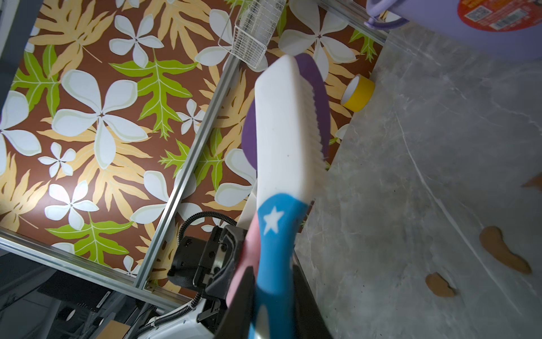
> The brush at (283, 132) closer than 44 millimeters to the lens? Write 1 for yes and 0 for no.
0
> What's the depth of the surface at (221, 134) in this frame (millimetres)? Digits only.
607
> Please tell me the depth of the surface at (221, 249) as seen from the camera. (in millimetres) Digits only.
207
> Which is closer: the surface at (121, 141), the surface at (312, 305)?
surface at (312, 305)
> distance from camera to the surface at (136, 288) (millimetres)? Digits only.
585
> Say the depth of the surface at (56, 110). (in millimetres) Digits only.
551
